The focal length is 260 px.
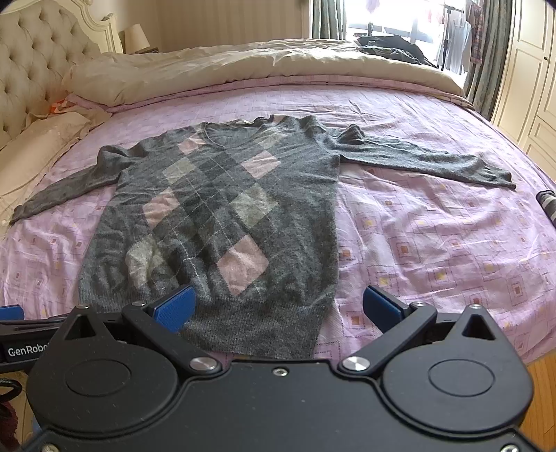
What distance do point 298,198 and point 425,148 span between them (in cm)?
31.5

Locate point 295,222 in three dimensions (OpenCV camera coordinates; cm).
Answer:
(1.8, -0.6, 32.5)

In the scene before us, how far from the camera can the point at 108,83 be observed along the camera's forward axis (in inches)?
28.40

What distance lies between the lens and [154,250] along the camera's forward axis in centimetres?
30.4

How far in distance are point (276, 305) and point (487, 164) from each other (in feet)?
1.735

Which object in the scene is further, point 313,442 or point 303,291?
point 303,291

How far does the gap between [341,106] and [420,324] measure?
2.123 ft

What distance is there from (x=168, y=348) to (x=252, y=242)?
0.252m

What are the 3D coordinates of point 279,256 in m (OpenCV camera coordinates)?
(-0.002, 0.032, 0.294)

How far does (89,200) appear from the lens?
0.389m

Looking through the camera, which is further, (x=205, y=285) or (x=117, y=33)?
(x=117, y=33)

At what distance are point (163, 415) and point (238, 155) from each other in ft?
1.433

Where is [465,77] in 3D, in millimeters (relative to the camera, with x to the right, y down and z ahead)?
(1794, -1467, 1721)

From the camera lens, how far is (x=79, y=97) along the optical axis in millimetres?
700

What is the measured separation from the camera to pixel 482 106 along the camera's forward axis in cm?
178.6

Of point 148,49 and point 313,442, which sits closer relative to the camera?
point 313,442

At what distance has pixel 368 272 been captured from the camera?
0.906 feet

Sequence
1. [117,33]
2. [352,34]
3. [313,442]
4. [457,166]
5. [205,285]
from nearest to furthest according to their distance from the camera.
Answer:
[313,442]
[205,285]
[457,166]
[117,33]
[352,34]

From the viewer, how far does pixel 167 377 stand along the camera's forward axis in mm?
48

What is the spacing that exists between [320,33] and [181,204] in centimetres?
231.6

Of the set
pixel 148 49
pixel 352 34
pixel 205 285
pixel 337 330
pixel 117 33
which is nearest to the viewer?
pixel 337 330

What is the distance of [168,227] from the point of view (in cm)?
32.9

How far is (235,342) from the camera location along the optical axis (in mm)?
232
